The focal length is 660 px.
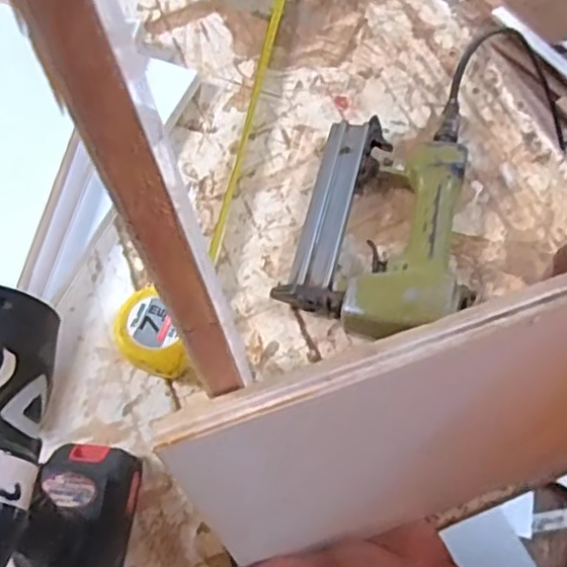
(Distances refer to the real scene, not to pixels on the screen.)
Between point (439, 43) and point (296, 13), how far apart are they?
167mm

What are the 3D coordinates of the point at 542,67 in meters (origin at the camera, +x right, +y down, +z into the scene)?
(0.632, -0.526, 1.662)

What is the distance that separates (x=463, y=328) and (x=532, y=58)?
1555mm

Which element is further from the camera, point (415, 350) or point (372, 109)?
point (372, 109)

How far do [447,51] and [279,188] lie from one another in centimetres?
24.3

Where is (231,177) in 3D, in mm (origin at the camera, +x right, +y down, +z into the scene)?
(-54, -108, 689)

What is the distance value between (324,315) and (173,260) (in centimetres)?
37.3

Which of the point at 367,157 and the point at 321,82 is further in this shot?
the point at 321,82

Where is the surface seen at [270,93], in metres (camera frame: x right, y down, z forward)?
(-0.014, -0.205, 0.732)

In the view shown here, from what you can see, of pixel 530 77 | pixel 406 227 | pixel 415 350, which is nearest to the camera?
pixel 415 350

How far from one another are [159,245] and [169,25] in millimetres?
631

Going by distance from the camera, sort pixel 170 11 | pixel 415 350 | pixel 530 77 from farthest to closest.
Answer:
1. pixel 530 77
2. pixel 170 11
3. pixel 415 350

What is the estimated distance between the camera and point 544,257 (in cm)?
61.5

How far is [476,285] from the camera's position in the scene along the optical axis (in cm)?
61.1

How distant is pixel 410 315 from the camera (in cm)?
54.0

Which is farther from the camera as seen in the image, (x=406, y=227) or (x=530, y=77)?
(x=530, y=77)

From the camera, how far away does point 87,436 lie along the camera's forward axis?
0.58 m

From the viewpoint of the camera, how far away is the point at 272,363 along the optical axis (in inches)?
23.45

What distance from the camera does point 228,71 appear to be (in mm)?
753

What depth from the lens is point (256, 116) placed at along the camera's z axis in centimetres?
72.1

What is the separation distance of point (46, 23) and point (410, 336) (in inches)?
8.34

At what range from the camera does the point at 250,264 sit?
0.65 meters

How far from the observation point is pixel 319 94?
0.73m
